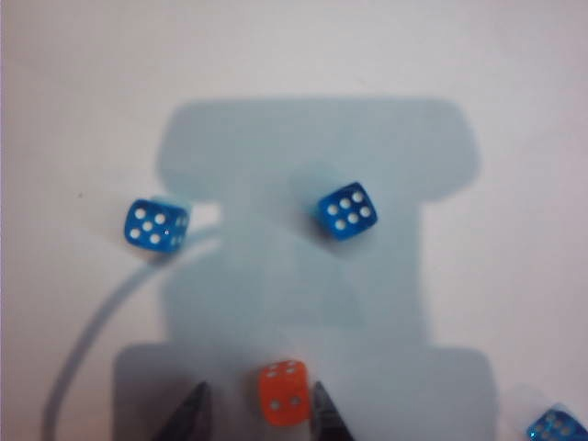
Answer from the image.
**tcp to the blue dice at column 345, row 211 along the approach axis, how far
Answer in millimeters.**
25 mm

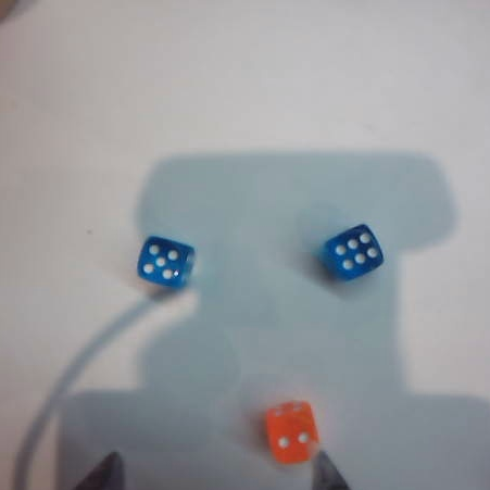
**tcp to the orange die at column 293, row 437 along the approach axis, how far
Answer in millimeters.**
19 mm

